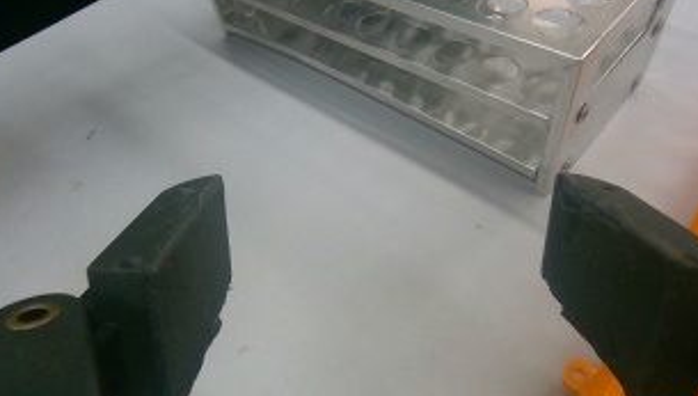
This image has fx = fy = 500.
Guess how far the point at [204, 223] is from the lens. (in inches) 3.5 inches
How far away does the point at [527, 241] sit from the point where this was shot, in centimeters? 21.2 centimeters
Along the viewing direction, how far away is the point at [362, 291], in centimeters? 20.8 centimeters
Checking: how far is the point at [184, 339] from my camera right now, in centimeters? 7.7 centimeters
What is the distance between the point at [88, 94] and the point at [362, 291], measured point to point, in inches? 9.4 inches
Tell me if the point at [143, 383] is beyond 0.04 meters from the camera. Yes
